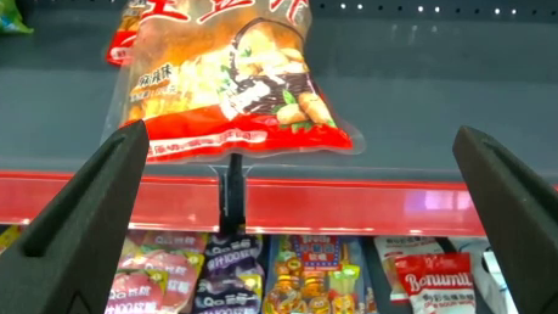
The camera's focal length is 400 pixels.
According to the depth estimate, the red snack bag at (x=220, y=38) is 0.30 metres from the camera.
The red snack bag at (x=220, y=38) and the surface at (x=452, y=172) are 0.21 metres apart.
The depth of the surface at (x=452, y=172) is 0.31 metres.
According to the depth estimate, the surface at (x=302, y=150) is 0.31 metres from the camera.
